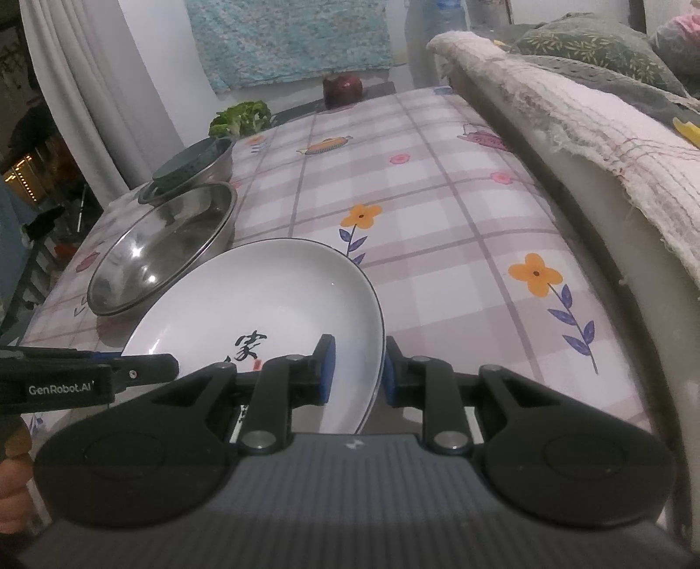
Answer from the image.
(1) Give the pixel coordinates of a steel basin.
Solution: column 162, row 254
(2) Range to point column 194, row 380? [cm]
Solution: 7.9
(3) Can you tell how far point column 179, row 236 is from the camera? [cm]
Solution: 34.8
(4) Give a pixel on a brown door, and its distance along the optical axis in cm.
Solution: not in view
